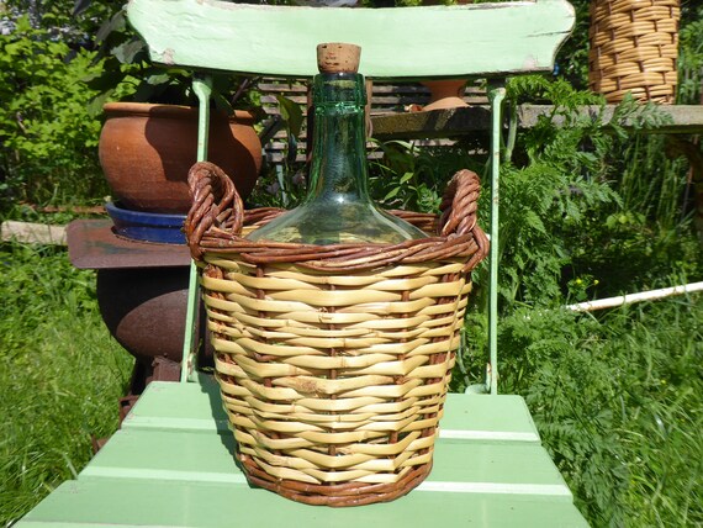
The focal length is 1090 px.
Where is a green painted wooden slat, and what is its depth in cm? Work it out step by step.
Location: (211, 412)
Endpoints: (133, 408), (533, 423)
Span in pixels = √((533 − 133)² + (423 − 408)²) = 400 px
Real span ≈ 40.5 cm
Distance from the camera = focal length × real span / span in pixels = 1090 × 40.5 / 400 = 110.4 cm
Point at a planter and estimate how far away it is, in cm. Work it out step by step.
Location: (170, 153)
Endpoints: (100, 157), (260, 148)
Span in pixels = √((260 − 100)² + (157 − 148)²) = 160 px
Real span ≈ 21.9 cm
Distance from the camera = focal length × real span / span in pixels = 1090 × 21.9 / 160 = 149.2 cm
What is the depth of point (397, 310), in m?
0.855
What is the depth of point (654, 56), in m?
1.809
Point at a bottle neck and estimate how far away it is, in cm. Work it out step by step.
Location: (338, 140)
Endpoints: (338, 202), (339, 74)
Span in pixels = √((339 − 338)² + (202 − 74)²) = 128 px
Real span ≈ 11.1 cm
Distance from the camera = focal length × real span / span in pixels = 1090 × 11.1 / 128 = 94.5 cm
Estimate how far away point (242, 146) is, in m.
1.528
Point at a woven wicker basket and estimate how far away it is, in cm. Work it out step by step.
Location: (334, 343)
Endpoints: (213, 165), (366, 501)
Span in pixels = √((366 − 213)² + (501 − 165)²) = 369 px
Real span ≈ 29.6 cm
Distance from the camera = focal length × real span / span in pixels = 1090 × 29.6 / 369 = 87.4 cm
